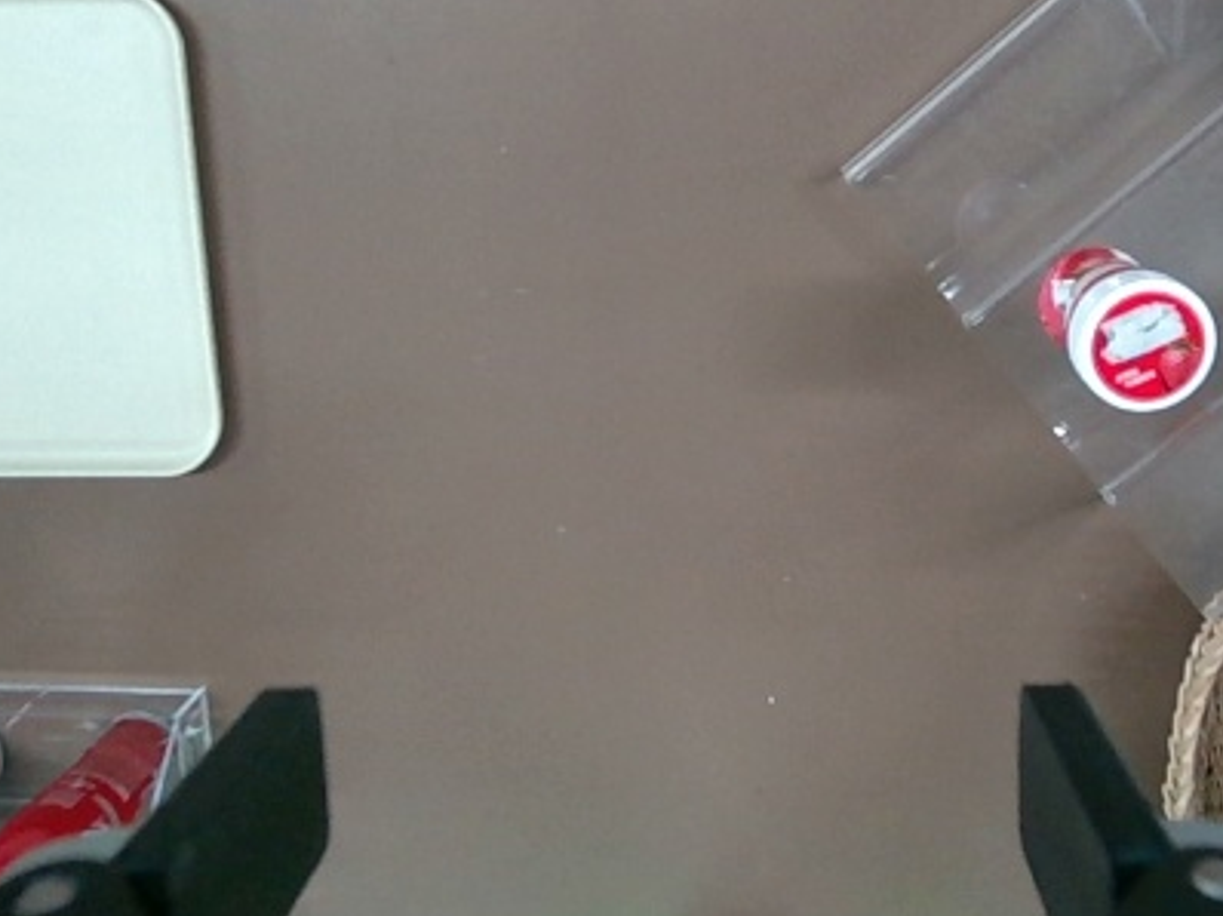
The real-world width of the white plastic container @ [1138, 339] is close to 4.8 cm.
